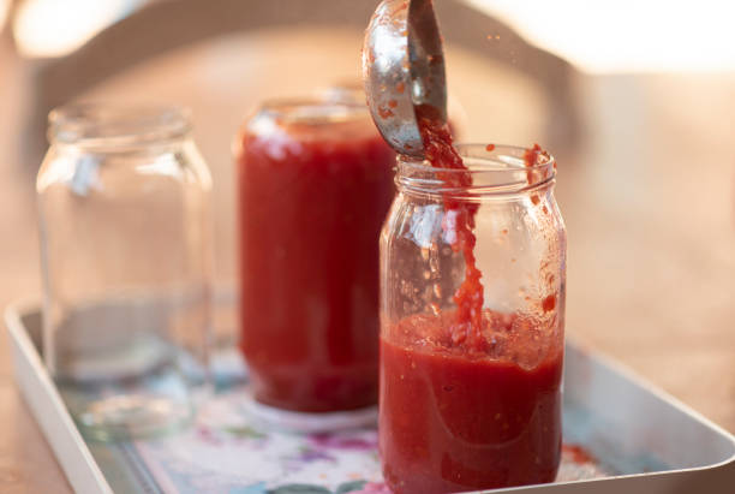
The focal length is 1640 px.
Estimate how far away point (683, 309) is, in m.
1.020
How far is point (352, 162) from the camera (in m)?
0.835
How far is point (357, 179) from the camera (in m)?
0.837
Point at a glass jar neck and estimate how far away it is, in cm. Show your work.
Pixel: (482, 172)
Edges: (395, 178), (555, 168)
Size in pixels = sqrt((555 - 395)^2 + (178 - 168)^2) = 160 px
Physical size: about 7.0 cm
Depth = focal length * physical size / size in pixels = 1640 * 7.0 / 160 = 71.8 cm
